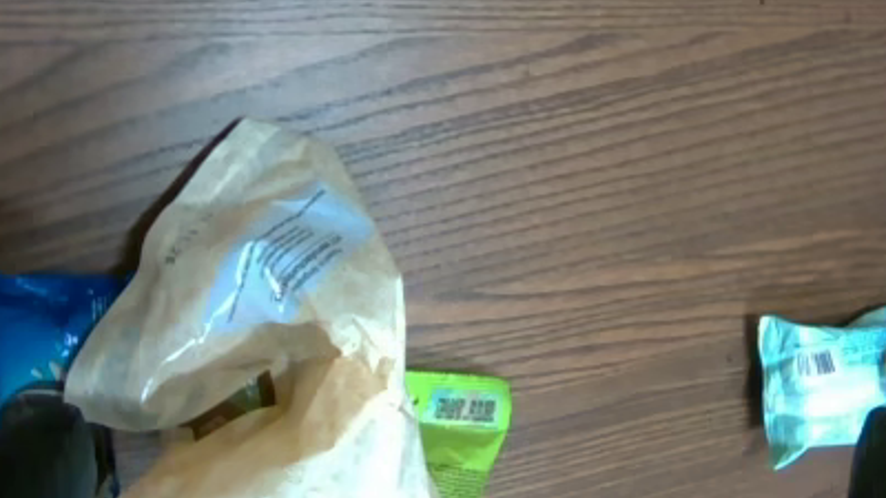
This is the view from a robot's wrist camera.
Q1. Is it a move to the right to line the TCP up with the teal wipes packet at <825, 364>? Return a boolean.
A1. true

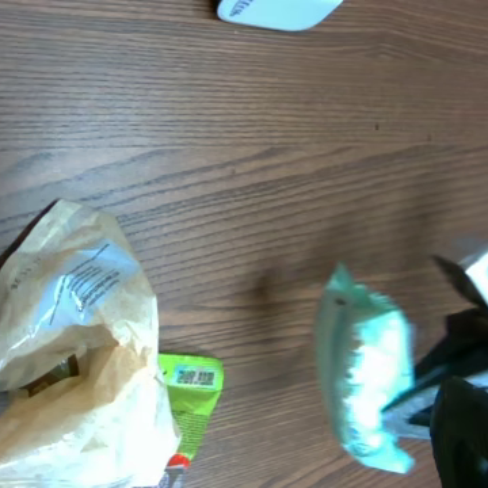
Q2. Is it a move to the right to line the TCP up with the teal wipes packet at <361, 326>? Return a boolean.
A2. true

